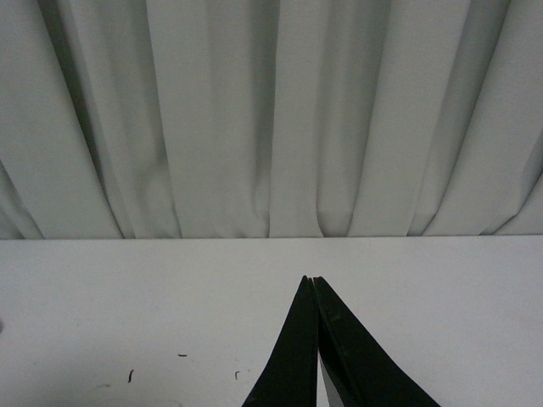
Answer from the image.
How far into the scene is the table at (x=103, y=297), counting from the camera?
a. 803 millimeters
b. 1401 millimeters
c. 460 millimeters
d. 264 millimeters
c
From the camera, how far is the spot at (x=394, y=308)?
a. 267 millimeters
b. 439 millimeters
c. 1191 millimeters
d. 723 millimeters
b
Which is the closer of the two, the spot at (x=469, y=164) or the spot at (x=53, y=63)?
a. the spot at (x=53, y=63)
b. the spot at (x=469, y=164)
a
